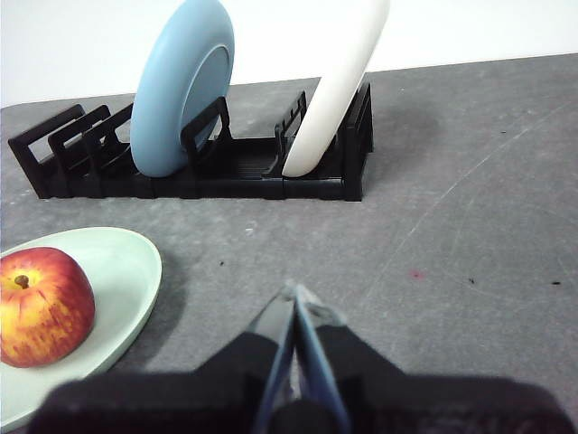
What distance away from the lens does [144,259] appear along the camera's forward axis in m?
0.34

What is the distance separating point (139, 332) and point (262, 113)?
17.25 inches

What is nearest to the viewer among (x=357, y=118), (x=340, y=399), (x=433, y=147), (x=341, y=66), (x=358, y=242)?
(x=340, y=399)

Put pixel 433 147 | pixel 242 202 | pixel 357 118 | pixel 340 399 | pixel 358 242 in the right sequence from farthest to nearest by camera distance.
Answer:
1. pixel 433 147
2. pixel 242 202
3. pixel 357 118
4. pixel 358 242
5. pixel 340 399

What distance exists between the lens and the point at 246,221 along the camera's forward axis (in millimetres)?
396

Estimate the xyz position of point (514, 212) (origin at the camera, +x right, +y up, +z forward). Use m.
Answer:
(0.182, 0.002, 0.341)

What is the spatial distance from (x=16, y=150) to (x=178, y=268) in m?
0.27

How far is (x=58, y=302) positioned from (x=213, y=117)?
280 millimetres

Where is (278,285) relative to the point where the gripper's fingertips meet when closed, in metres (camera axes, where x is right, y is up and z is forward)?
(-0.014, -0.028, 0.181)

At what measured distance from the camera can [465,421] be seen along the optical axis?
0.175ft

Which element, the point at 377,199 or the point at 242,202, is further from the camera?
the point at 242,202

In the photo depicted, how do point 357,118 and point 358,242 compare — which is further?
point 357,118

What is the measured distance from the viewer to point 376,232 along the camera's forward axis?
0.35 meters

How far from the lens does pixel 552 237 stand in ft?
1.02

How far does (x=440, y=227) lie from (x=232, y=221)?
0.19m

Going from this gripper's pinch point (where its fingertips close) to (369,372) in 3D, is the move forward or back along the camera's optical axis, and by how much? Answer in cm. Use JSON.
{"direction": "back", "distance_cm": 5.5}

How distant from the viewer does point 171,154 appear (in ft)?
1.35

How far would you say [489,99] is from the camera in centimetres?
54.7

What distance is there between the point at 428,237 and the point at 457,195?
0.221 ft

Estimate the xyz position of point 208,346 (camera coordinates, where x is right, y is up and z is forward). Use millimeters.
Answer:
(-60, -89, 276)

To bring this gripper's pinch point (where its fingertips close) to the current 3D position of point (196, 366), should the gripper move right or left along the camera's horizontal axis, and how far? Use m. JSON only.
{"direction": "left", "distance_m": 0.065}

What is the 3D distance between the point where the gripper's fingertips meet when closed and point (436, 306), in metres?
0.17

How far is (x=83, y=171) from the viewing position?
1.622ft

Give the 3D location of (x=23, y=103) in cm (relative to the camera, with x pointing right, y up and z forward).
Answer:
(-62.0, 25.5, 92.7)

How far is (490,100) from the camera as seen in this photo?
21.27 inches

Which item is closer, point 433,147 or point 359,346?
point 359,346

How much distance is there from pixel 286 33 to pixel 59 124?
1.330 ft
